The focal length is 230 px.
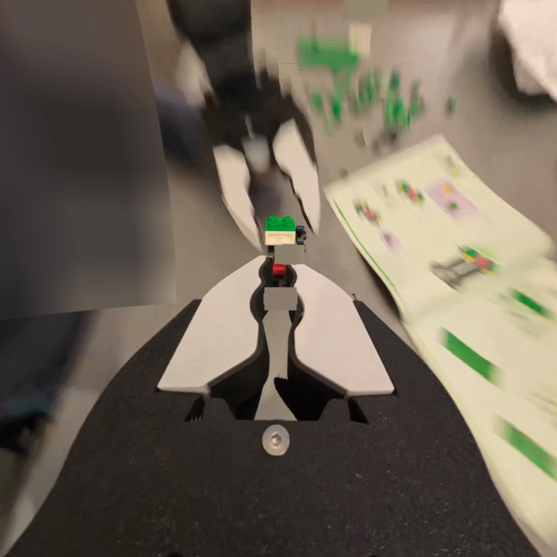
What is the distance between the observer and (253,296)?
0.316 feet

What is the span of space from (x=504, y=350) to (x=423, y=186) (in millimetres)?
205

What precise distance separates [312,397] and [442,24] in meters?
0.574

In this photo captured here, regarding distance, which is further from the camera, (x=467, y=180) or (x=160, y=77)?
(x=160, y=77)

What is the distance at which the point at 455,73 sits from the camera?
33.7 centimetres

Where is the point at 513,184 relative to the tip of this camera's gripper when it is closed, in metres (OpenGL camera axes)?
(0.289, 0.106, -0.144)

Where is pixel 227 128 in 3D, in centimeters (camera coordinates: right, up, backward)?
(-4.4, 13.0, -20.3)

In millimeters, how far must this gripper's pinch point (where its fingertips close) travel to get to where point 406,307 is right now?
177

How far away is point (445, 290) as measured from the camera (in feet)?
0.818

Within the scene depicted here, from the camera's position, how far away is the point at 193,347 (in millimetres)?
74

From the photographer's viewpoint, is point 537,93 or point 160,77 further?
point 160,77

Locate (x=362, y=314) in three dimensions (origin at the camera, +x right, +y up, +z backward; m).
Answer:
(0.032, -0.014, -0.088)

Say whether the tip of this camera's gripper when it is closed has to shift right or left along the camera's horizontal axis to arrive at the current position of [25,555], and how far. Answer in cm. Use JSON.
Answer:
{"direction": "left", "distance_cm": 4.2}

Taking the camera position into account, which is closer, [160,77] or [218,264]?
[218,264]

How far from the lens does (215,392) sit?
0.207ft

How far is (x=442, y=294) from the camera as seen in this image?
0.819 ft

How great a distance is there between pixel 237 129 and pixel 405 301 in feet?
0.770

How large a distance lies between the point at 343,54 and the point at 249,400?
1.673 ft

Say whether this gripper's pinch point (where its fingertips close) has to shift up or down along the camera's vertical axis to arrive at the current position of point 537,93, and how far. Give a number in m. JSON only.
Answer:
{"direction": "up", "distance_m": 0.241}

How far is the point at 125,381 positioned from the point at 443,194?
36.0 centimetres

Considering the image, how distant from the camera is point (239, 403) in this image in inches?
2.91

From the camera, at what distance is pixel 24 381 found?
0.293 m

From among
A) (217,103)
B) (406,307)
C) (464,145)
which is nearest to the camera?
(217,103)

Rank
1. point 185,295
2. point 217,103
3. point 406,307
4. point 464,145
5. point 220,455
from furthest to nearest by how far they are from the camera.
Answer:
point 464,145 → point 185,295 → point 406,307 → point 217,103 → point 220,455

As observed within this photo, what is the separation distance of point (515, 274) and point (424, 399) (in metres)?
0.303

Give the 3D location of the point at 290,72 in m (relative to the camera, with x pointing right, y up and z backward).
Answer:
(0.018, 0.321, -0.363)

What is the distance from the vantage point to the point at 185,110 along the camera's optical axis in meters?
0.308
